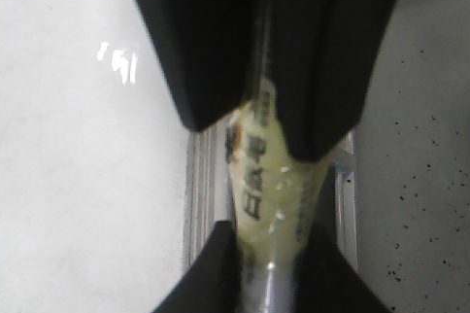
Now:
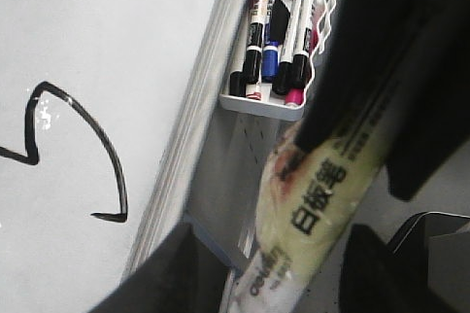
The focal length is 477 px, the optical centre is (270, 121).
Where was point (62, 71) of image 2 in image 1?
[27, 14]
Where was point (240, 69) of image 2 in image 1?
out of view
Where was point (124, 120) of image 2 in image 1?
[125, 51]
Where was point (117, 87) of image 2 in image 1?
[102, 15]
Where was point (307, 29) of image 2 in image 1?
out of view
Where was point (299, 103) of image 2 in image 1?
out of view
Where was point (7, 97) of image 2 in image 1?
out of view
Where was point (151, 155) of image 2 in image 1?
hidden
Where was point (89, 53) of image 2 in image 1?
out of view
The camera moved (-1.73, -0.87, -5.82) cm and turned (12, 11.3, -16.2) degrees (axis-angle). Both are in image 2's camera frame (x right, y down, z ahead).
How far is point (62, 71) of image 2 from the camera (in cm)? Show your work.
In image 1: (27, 14)
Lens distortion: small
Without the rotation = (27, 14) rotated by (-12, -11.3, 16.2) degrees = (-61, 26)
Shift in x = -61 - 62 = -123 px
Pixels from centre = -61 - 270 = -331 px
Depth = (focal length · move right - pixels from centre · move ahead) / shift = (477 · (-1.73) - (-331) · (-5.82)) / (-123) = (-825.21 - 1926.42) / (-123) = -2751.63 / (-123) = 22.4 cm
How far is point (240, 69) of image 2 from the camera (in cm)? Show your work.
In image 1: out of view, so can't triangulate
Estimated depth ≈ 46.4 cm
